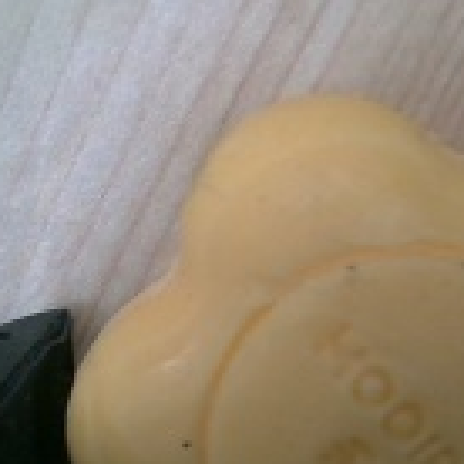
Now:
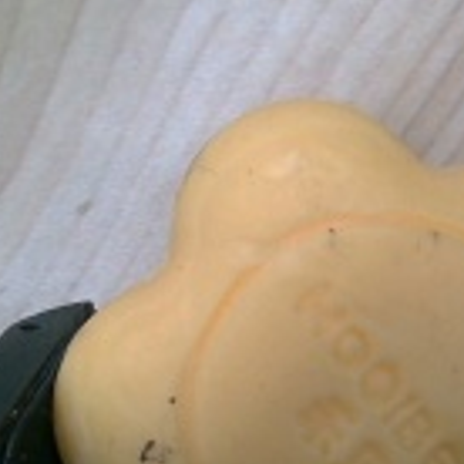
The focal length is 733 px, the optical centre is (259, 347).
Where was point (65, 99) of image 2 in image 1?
out of view
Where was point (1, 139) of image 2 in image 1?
out of view
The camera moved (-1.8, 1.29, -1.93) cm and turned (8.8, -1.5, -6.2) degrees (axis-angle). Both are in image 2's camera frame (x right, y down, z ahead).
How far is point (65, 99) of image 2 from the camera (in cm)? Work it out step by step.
Same point in image 1: out of view, so can't triangulate
Depth by eye ≈ 11.8 cm
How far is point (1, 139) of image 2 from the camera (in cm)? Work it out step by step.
Same point in image 1: out of view, so can't triangulate
Depth by eye ≈ 11.9 cm
